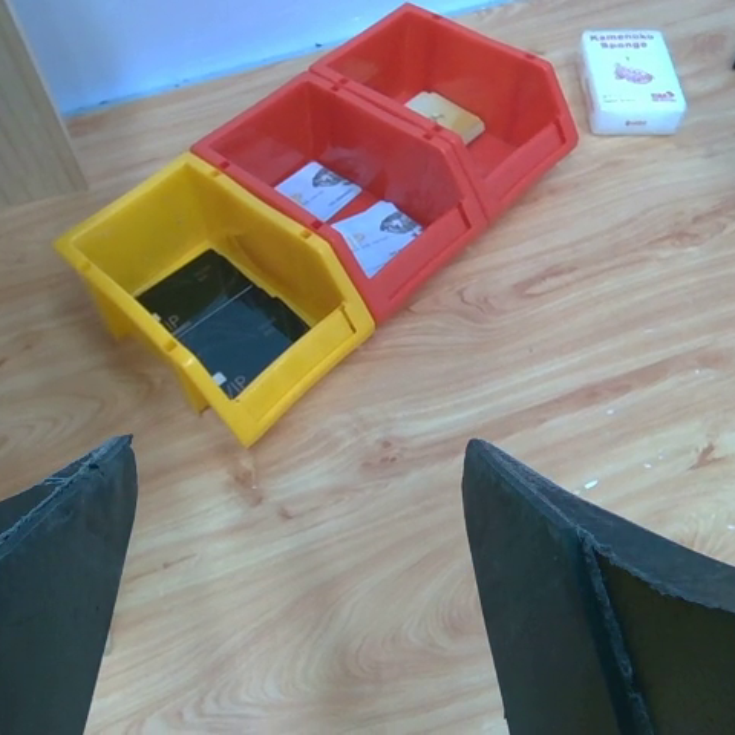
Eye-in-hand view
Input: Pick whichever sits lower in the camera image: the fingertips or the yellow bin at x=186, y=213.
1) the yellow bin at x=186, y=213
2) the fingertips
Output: 2
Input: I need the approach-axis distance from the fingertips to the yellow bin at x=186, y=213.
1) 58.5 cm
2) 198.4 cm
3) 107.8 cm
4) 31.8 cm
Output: 4
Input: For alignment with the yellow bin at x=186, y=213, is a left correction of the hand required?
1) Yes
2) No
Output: 1
